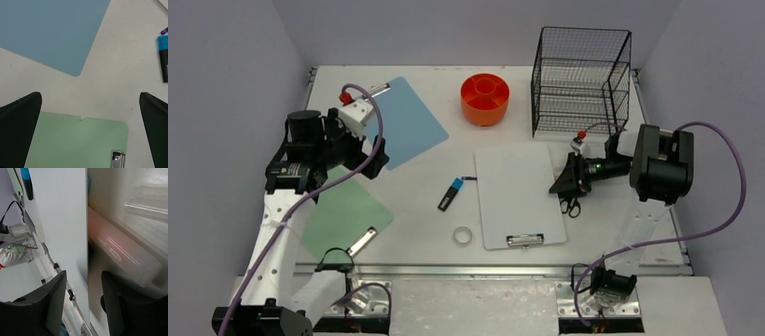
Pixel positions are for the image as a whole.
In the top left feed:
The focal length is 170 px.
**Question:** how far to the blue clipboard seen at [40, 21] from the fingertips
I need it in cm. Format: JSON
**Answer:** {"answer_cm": 32.2}

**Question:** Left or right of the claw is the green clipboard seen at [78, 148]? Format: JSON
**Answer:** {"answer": "left"}

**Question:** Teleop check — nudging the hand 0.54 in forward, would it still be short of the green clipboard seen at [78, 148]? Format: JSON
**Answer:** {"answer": true}

